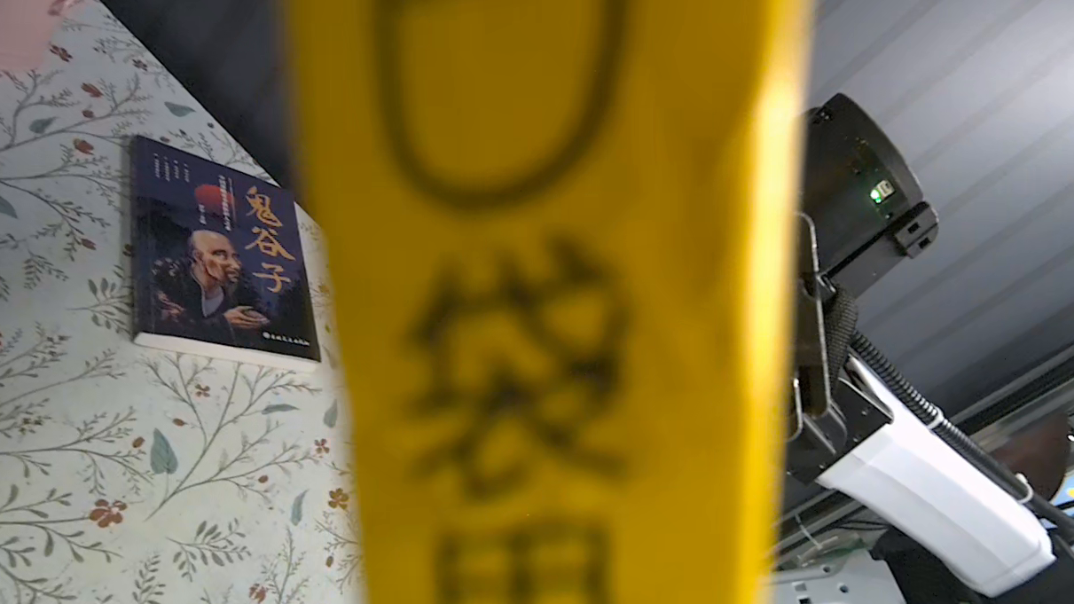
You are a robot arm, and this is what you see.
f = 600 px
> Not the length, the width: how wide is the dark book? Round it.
Around 15 centimetres
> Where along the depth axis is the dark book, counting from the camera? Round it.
Around 54 centimetres
